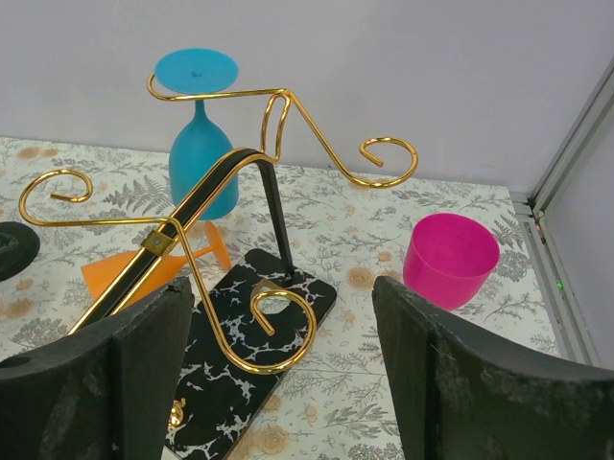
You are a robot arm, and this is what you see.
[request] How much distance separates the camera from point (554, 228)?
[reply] Point (554, 228) sits about 69.2 centimeters away.
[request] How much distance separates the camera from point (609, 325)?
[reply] Point (609, 325) sits about 54.9 centimeters away.
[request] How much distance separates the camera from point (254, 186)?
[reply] Point (254, 186) sits about 70.2 centimeters away.
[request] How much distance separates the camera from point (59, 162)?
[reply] Point (59, 162) sits about 72.6 centimeters away.
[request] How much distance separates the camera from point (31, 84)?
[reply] Point (31, 84) sits about 68.1 centimeters away.
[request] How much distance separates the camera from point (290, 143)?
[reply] Point (290, 143) sits about 72.0 centimeters away.
